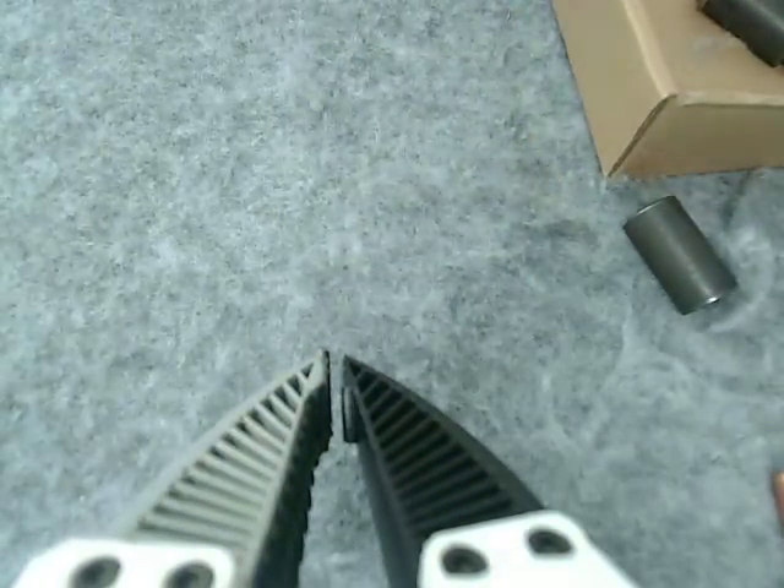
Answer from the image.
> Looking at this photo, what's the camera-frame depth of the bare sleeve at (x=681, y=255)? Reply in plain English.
About 15.7 cm from the camera.
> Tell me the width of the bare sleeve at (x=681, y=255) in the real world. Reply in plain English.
Just about 1.7 cm.
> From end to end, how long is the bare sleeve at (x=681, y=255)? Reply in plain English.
It comes to about 3.2 cm.
